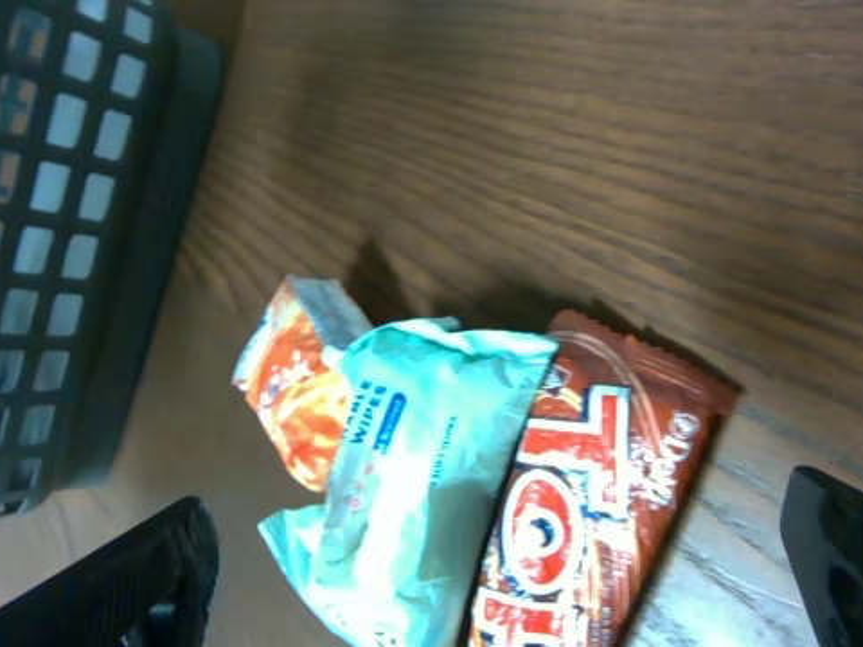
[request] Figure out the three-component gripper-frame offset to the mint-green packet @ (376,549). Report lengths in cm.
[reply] 3.0 centimetres left / 5.8 centimetres down / 5.3 centimetres forward
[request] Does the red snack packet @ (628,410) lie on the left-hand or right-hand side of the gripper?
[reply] Right
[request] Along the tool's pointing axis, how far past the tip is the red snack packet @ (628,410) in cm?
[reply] Approx. 5.2 centimetres
